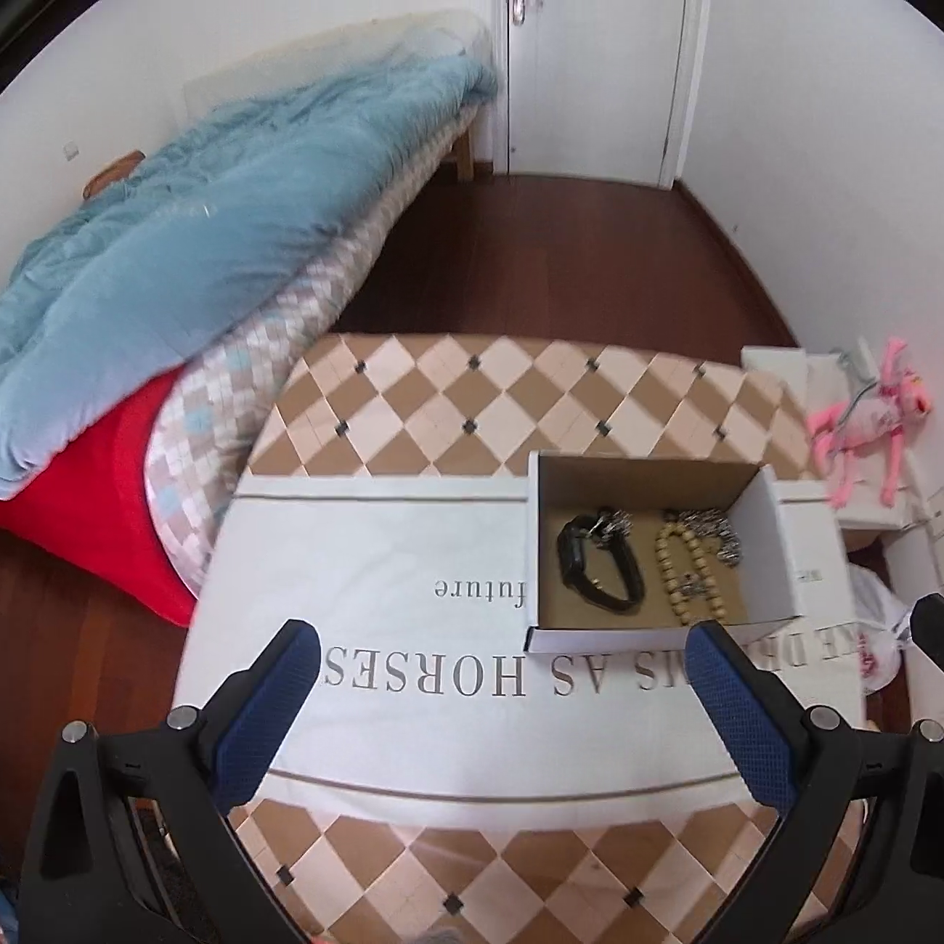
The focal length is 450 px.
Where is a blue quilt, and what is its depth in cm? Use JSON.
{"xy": [176, 250], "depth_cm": 34.1}
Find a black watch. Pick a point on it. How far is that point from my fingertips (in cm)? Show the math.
Where the fingertips would meet: pixel (498, 609), depth ≈ 13.1 cm
Black watch: pixel (607, 529), depth ≈ 31.7 cm
Ahead = object depth - fingertip depth = 31.7 - 13.1 = 18.6 cm
Right of the fingertips ≈ 7.9 cm
Down from the fingertips ≈ -0.9 cm
Distance = √(ahead² + right² + down²) = √(18.6² + 7.9² + (-0.9)²) = 20.2 cm
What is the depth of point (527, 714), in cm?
27.2
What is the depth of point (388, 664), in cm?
28.9
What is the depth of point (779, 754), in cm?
6.0
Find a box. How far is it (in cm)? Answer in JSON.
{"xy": [567, 486], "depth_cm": 32.3}
